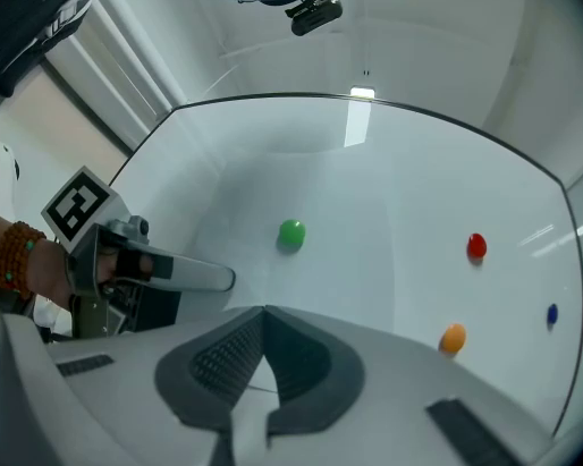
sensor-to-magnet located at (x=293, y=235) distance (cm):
19.0
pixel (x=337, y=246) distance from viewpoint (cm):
18.7
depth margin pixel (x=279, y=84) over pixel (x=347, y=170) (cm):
125.3
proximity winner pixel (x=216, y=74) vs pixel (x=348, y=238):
pixel (x=348, y=238)
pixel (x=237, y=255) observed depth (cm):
19.9
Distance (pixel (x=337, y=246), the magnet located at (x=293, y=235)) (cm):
5.0
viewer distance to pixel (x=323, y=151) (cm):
24.3
